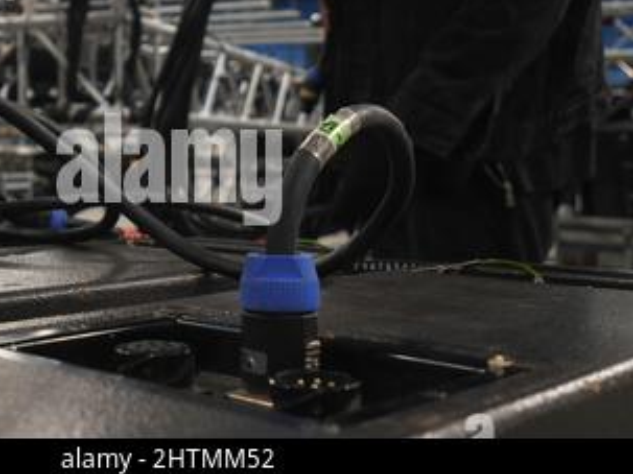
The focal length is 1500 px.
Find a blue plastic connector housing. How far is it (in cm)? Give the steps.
Position in the image: (280, 285)
Opposite edges: (241, 282), (318, 287)
Apparent span = sqrt((318 - 241)^2 + (287 - 282)^2) = 77 px
Actual span: about 3.0 cm
Depth = focal length * actual span / apparent span = 1500 * 3.0 / 77 = 58.4 cm
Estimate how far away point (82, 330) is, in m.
0.657
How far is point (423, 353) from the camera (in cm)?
61.8
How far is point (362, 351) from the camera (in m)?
0.632
